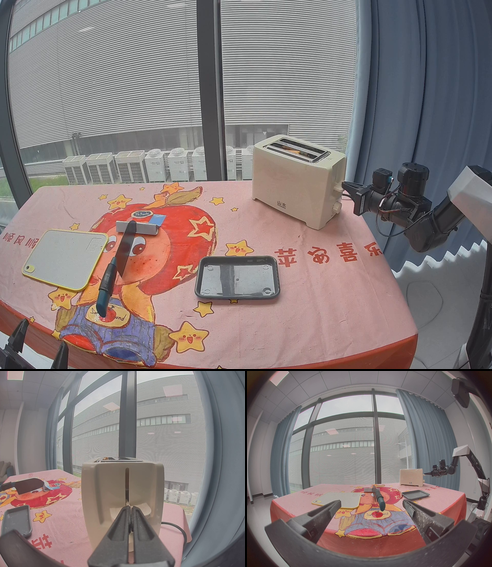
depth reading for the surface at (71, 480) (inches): 20.6
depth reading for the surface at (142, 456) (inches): 25.7
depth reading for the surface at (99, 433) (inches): 35.8
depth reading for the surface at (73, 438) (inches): 54.6
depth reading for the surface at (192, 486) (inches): 17.9
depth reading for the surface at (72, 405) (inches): 54.3
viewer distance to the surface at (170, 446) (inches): 20.2
